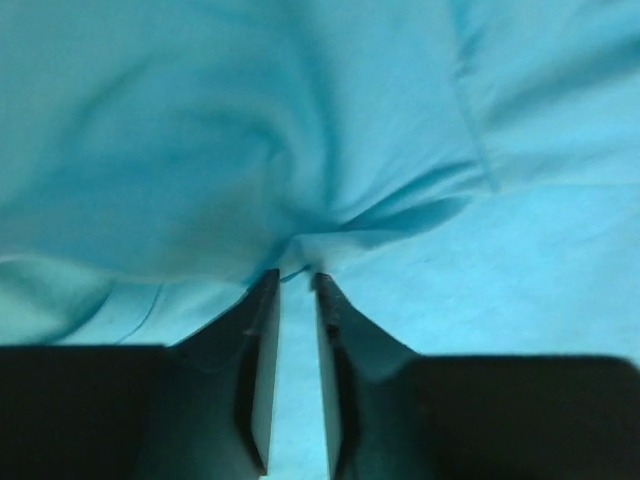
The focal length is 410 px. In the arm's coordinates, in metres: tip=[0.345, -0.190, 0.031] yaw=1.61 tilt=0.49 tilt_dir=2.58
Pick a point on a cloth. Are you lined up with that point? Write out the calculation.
Cloth: at (420, 135)
Spot straight below the gripper: (289, 266)
Error right in the picture ≈ 0.050 m
Error up in the picture ≈ 0.048 m
Picture right, in the arm's axes = (cos(yaw), sin(yaw)) = (cos(1.61), sin(1.61)) = (-0.039, 0.999)
Picture up, in the arm's axes = (-sin(yaw), cos(yaw)) = (-0.999, -0.039)
Move = error right × picture right + error up × picture up = 0.050 × (-0.039, 0.999) + 0.048 × (-0.999, -0.039) = (-0.050, 0.048) m
Target = tip + move = (0.345, -0.190) + (-0.050, 0.048) = (0.295, -0.142) m
Distance to move = √((-0.050)² + 0.048²) = 0.069 m
Lined up (within 0.02 m)? 0.069 ≥ 0.02, so no
